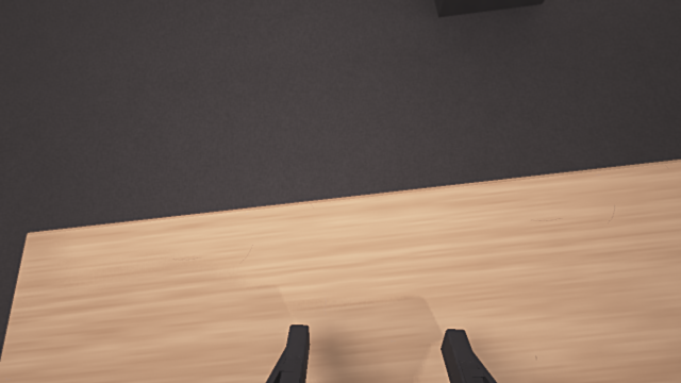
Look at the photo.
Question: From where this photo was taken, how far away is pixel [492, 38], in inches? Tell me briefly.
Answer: From the viewpoint of this photo, pixel [492, 38] is 50.6 inches away.

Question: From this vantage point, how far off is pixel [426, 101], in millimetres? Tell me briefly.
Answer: The distance between the lens and pixel [426, 101] is 1216 millimetres.

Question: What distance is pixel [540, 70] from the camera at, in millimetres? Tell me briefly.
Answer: From where the picture was taken, pixel [540, 70] is about 1227 millimetres away.

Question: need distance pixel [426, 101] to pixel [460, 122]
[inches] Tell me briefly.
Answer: The segment joining pixel [426, 101] and pixel [460, 122] has a length of 6.1 inches.

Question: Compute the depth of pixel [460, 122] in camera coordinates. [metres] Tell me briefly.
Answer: Along the camera's viewing axis, pixel [460, 122] is 1.179 metres out.

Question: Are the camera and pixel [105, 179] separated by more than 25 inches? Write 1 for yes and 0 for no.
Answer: 1

